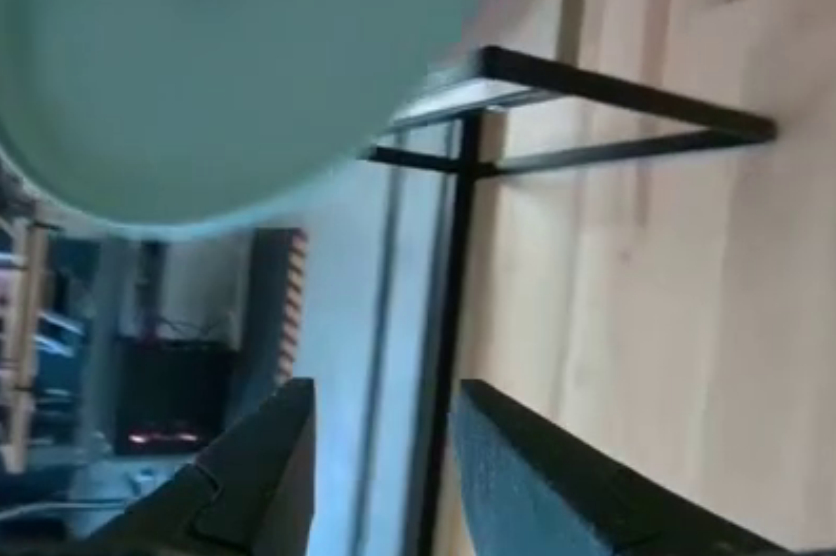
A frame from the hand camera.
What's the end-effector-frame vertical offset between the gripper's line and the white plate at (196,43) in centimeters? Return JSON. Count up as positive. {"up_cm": 5.6}
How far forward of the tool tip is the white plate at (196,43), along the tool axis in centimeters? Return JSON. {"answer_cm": 14.0}
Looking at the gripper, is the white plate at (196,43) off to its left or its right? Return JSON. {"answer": "left"}
